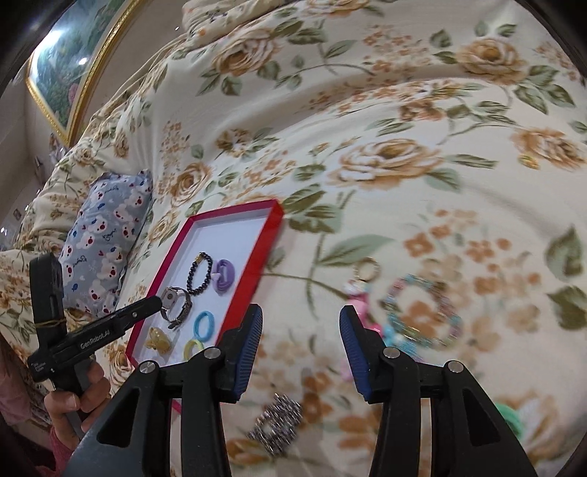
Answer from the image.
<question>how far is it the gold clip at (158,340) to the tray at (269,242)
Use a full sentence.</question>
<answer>The estimated distance from the tray at (269,242) to the gold clip at (158,340) is 8.2 inches.</answer>
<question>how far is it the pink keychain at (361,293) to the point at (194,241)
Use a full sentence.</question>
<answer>The estimated distance from the point at (194,241) to the pink keychain at (361,293) is 12.7 inches.</answer>
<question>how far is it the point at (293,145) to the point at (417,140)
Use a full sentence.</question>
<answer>The estimated distance from the point at (417,140) to the point at (293,145) is 9.6 inches.</answer>
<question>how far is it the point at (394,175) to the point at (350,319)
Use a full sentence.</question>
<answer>The estimated distance from the point at (350,319) to the point at (394,175) is 8.2 inches.</answer>
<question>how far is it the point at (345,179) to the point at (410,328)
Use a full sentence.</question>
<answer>The estimated distance from the point at (410,328) to the point at (345,179) is 8.3 inches.</answer>
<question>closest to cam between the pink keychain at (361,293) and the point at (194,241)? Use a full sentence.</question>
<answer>Between the pink keychain at (361,293) and the point at (194,241), the one more in the foreground is the pink keychain at (361,293).</answer>
